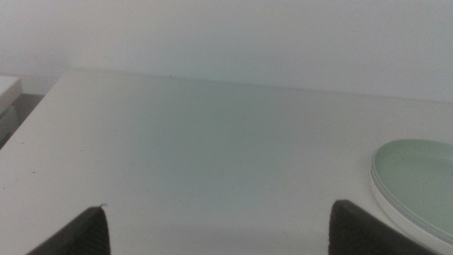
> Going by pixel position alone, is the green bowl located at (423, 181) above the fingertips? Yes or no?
Yes.
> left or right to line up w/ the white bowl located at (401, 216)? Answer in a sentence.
To center on the white bowl located at (401, 216), the arm must translate right.
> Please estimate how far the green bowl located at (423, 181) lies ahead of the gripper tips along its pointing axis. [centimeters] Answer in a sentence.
The forward offset of the green bowl located at (423, 181) from the gripper's fingertips along the approach axis is 29.0 cm.
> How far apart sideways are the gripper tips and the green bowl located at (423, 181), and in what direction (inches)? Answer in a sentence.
The side-to-side move that centers the gripper on the green bowl located at (423, 181) is 10.1 in right.
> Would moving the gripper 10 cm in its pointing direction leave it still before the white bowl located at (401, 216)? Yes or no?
Yes.
